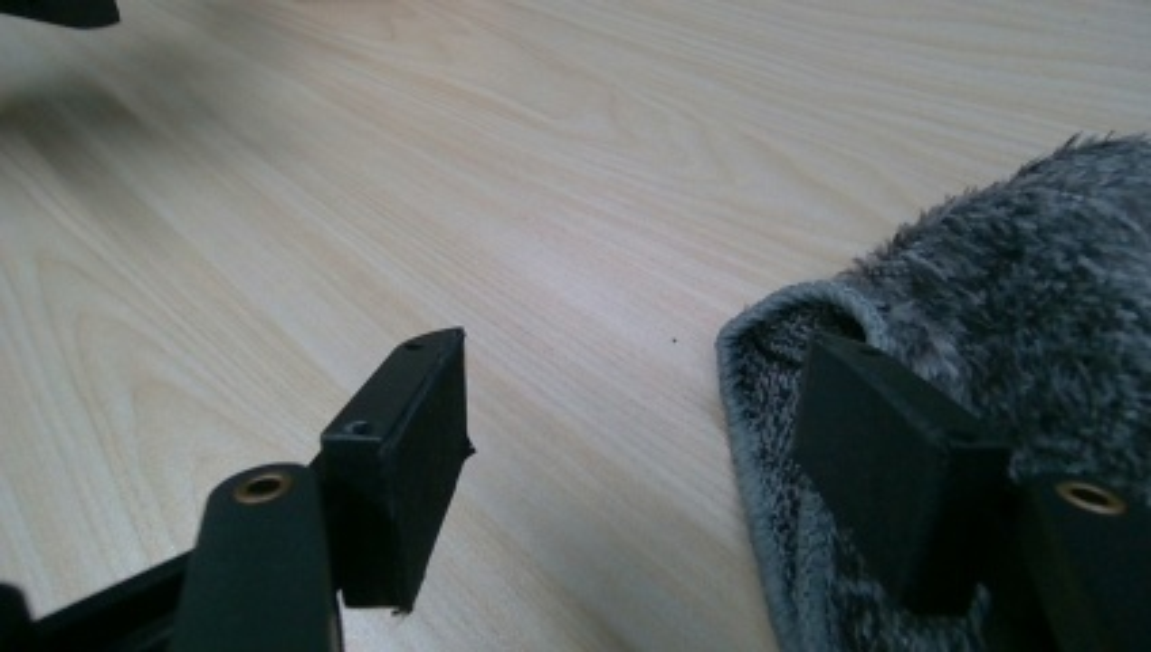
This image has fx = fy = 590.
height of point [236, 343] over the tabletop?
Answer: 0.0 centimetres
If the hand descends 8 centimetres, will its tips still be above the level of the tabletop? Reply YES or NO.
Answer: NO
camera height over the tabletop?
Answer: 12.7 centimetres
